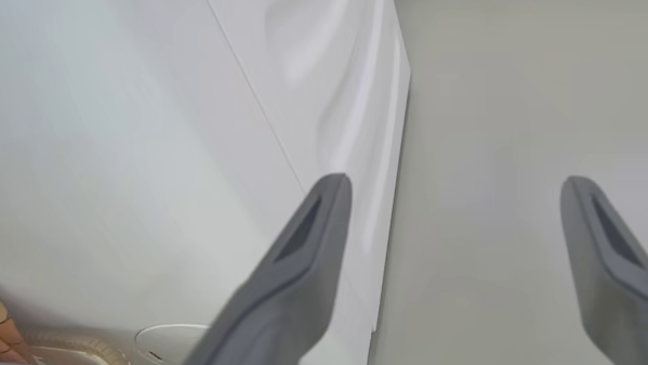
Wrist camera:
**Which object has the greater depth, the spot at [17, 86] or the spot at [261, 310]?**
The spot at [17, 86].

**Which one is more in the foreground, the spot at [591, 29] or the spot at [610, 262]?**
The spot at [610, 262].

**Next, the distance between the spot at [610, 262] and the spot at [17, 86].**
Roughly 26.1 centimeters.

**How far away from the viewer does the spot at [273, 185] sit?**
Roughly 32.5 centimeters.

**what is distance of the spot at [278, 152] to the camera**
Roughly 33.4 centimeters.

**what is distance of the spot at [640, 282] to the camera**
Roughly 7.2 centimeters.

